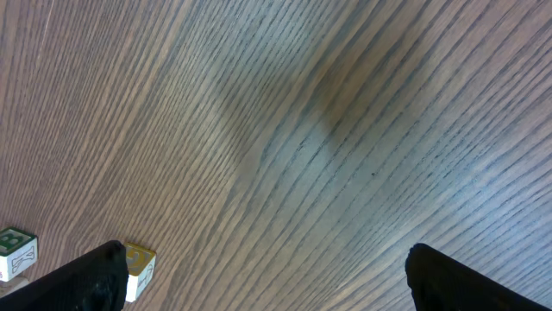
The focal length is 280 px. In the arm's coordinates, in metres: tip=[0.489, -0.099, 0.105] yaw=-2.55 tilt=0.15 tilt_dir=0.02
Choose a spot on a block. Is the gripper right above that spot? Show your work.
Block: pixel (18, 241)
Where the gripper would land: (294, 151)
Offset right in the image: about -0.254 m
Offset up in the image: about -0.099 m
Image right, in the arm's axes = (cos(yaw), sin(yaw)) = (cos(-2.55), sin(-2.55)) = (-0.830, -0.558)
Image up, in the arm's axes = (-sin(yaw), cos(yaw)) = (0.558, -0.830)
Move = offset right * image right + offset up * image up = -0.254 * (-0.830, -0.558) + (-0.099) * (0.558, -0.830) = (0.156, 0.224) m
Goal = tip + move = (0.489, -0.099) + (0.156, 0.224) = (0.645, 0.125) m
Distance to move = sqrt(0.156^2 + 0.224^2) = 0.273 m
Lined up (within 0.02 m)? 0.273 >= 0.02, so no
